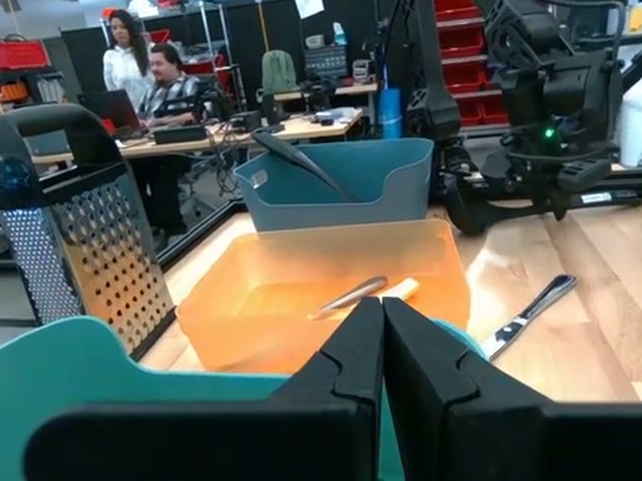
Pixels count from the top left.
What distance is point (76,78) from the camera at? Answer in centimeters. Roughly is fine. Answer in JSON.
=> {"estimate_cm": 402}
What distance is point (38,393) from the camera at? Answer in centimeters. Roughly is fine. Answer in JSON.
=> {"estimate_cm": 26}
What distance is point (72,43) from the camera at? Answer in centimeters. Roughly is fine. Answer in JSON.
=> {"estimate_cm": 392}
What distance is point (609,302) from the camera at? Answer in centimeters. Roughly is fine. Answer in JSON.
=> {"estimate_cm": 41}
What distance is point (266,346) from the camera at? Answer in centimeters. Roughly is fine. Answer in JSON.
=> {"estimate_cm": 38}
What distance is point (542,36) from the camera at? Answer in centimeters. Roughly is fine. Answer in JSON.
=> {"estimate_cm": 50}
